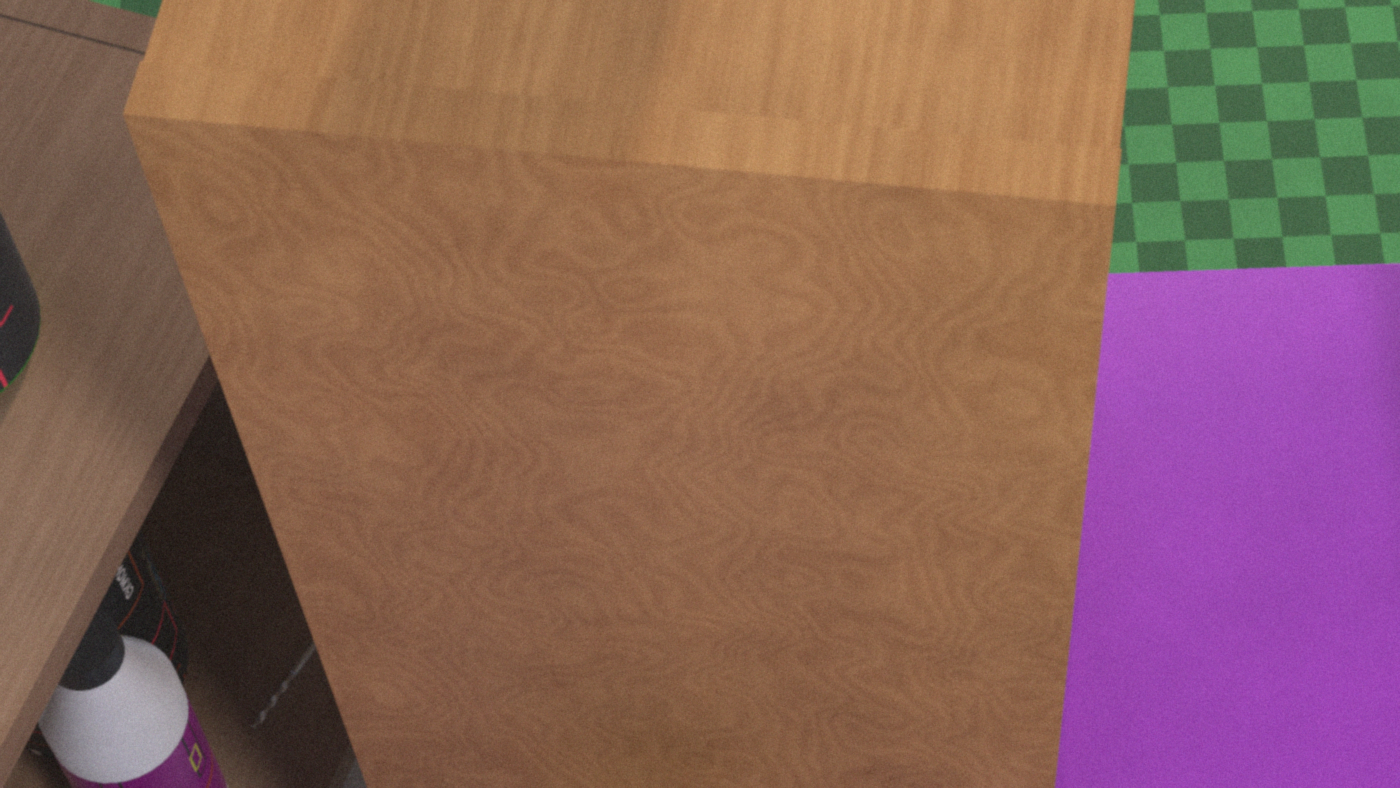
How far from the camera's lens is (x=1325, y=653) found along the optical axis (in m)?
1.273

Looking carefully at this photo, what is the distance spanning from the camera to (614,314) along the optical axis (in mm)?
733

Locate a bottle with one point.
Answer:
[125, 717]

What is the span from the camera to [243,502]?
1.326 meters

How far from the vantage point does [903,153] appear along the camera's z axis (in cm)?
67.4

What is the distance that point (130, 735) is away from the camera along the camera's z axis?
3.703 feet

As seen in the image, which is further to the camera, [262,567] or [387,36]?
[262,567]

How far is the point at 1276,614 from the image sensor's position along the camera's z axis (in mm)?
1285

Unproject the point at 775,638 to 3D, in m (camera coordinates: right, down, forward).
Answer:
(0.022, 0.072, 0.868)

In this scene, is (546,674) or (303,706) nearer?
(546,674)

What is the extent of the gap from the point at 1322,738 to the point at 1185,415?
0.552 ft

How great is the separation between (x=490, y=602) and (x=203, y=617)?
1.469ft

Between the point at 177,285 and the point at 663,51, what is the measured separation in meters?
0.370

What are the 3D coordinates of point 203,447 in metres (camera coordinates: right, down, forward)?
(-0.225, 0.024, 1.338)

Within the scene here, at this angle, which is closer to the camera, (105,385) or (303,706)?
(105,385)

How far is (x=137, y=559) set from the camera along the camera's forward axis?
1193mm

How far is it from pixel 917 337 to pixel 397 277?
13.0 cm

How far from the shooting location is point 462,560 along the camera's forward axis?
858mm
